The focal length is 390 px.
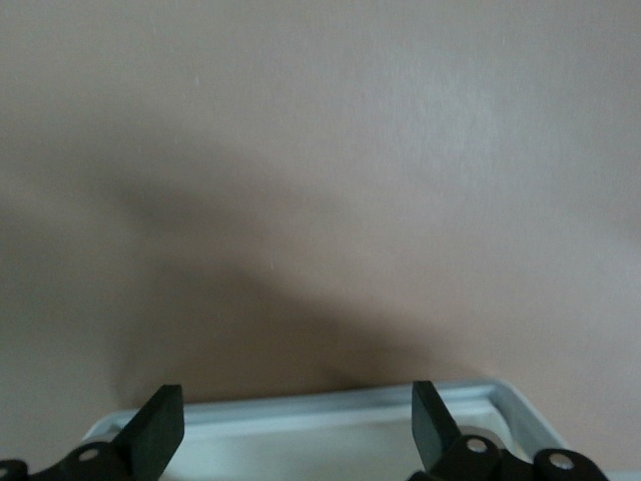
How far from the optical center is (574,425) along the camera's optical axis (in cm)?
28.8

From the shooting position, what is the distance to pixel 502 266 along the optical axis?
0.833 feet

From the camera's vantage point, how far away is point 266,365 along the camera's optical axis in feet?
0.881

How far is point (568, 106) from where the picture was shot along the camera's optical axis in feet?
0.750

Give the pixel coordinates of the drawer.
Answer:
(331,425)

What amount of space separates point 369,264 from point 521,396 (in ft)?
0.437

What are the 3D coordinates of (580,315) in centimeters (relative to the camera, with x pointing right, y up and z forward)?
(17.7, -4.8, 26.5)

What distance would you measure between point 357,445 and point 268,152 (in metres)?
0.197

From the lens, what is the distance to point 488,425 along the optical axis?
250 mm

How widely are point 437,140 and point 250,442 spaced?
22.5 centimetres

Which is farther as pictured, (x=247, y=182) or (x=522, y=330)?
(x=522, y=330)

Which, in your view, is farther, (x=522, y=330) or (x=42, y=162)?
(x=522, y=330)

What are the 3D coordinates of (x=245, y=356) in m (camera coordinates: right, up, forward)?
(-0.053, -0.076, 0.266)

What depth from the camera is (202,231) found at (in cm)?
24.2

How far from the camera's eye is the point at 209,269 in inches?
9.80

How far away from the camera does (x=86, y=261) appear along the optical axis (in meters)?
0.245

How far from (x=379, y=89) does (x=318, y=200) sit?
73mm

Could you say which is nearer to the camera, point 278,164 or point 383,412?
point 278,164
